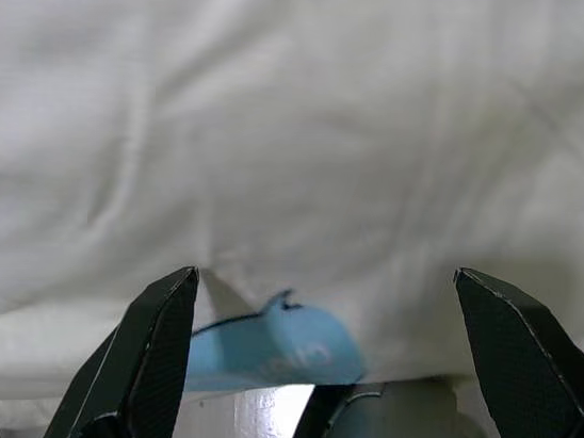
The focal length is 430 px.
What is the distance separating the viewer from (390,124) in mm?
91

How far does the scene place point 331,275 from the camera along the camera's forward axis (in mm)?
113

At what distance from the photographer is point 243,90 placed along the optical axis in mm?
86

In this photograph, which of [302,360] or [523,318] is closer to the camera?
[523,318]

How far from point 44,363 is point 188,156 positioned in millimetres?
84

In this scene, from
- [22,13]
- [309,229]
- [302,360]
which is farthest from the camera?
[302,360]

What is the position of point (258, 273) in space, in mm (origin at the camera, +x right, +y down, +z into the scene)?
(-9, 14, 112)

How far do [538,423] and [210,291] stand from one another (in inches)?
3.11

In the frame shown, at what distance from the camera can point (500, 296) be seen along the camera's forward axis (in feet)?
0.297

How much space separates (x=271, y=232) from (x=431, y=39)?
2.14 inches

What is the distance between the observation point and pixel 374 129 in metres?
0.091

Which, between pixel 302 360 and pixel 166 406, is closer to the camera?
pixel 166 406

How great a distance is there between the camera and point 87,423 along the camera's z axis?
0.210 feet

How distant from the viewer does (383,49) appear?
0.278ft

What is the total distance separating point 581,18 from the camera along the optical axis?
0.277ft

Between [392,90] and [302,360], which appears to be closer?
[392,90]

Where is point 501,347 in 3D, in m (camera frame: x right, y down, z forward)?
(0.044, 0.027, 0.089)

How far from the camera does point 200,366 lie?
0.139m

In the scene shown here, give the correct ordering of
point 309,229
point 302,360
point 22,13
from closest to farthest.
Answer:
1. point 22,13
2. point 309,229
3. point 302,360

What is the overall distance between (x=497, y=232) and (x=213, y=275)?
7.4cm

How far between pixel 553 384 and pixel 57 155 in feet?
0.347

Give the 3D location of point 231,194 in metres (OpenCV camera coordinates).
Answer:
(-0.014, -0.006, 0.099)

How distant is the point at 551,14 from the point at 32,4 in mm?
98
